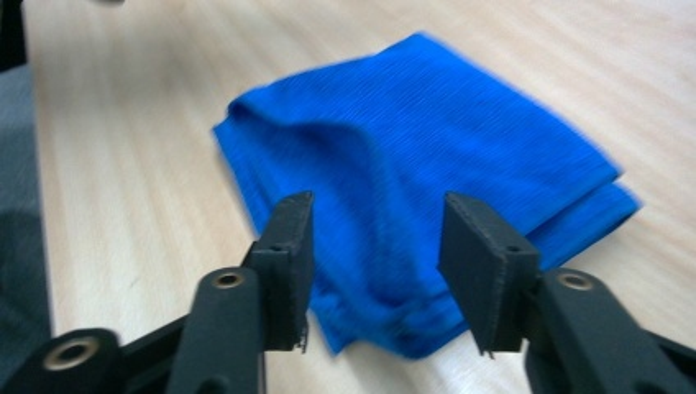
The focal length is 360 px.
pixel of the worktop	x=122, y=148
the spot at x=278, y=319 / the spot at x=247, y=178 distance	12.5 centimeters
